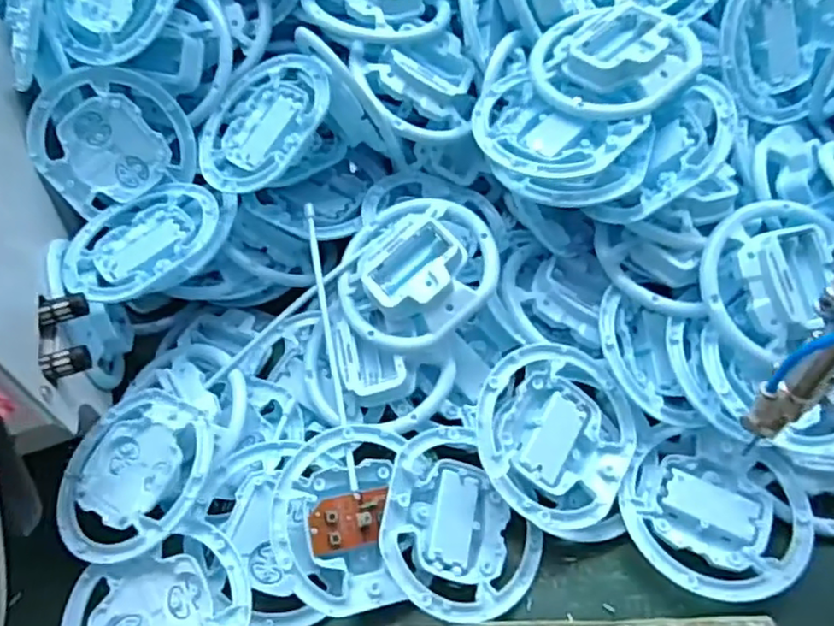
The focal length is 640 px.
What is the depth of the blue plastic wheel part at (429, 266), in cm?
40.8
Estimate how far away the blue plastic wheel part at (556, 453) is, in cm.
38.2
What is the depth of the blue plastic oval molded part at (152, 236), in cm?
42.6
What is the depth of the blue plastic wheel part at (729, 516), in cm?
38.0
